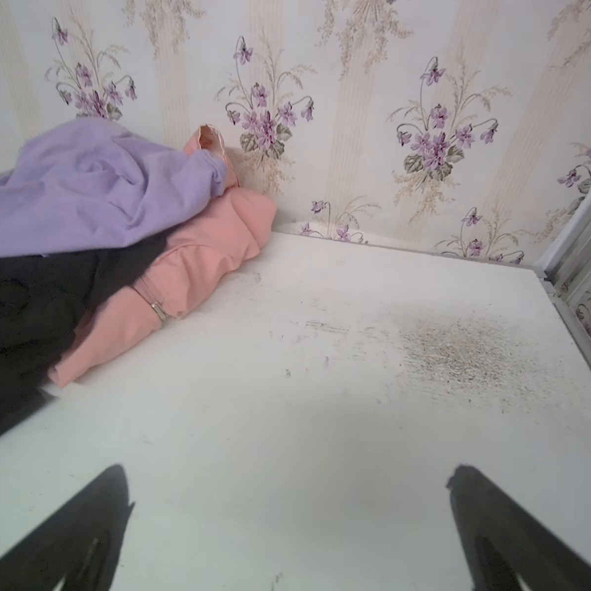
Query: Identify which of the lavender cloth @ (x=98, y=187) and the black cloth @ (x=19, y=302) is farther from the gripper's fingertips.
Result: lavender cloth
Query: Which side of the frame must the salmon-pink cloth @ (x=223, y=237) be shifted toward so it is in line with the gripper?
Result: right
